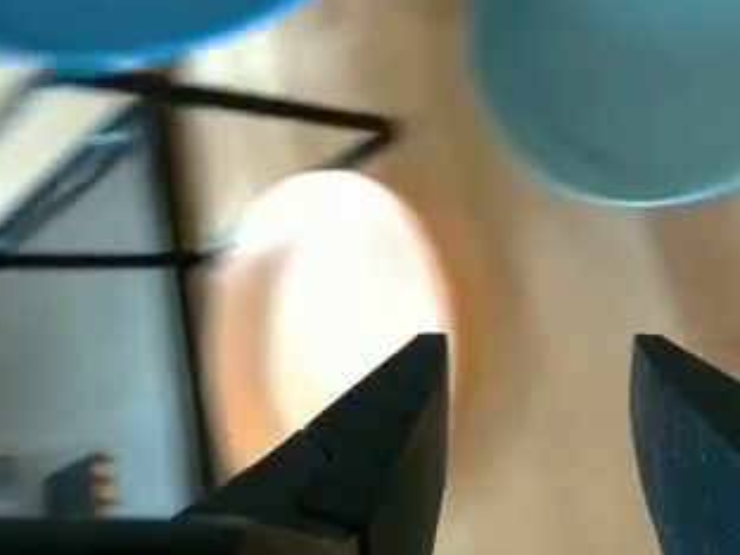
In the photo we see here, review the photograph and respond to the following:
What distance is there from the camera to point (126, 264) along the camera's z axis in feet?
1.679

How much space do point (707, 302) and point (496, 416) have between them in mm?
114

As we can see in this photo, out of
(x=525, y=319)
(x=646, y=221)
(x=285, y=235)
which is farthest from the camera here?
(x=285, y=235)

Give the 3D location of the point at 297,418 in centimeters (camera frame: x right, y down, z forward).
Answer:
(-4.0, 8.1, 45.7)

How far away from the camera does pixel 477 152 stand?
36.6 cm

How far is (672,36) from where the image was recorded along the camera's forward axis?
0.956 feet

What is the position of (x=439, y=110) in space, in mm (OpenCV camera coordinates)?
(36, -85, 386)

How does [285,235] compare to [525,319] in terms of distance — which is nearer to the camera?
[525,319]

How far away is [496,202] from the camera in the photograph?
357mm

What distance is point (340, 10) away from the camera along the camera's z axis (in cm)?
44.5

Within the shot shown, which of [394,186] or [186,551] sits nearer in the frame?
[186,551]

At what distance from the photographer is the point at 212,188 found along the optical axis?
53.2 centimetres

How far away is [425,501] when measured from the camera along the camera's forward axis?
85mm

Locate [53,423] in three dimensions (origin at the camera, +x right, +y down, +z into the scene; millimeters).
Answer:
(-1048, 486, 2778)

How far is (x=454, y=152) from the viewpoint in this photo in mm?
378

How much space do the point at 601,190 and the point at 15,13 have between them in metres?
0.207

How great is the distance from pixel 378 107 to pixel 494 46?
0.093 meters

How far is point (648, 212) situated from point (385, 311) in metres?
0.157

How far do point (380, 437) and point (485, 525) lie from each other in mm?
303

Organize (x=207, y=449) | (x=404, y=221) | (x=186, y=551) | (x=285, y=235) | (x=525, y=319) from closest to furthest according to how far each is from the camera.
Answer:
(x=186, y=551) < (x=525, y=319) < (x=404, y=221) < (x=285, y=235) < (x=207, y=449)

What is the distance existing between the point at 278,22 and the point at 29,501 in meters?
2.789

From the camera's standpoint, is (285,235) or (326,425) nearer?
(326,425)

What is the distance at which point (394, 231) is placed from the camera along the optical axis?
40.2 cm
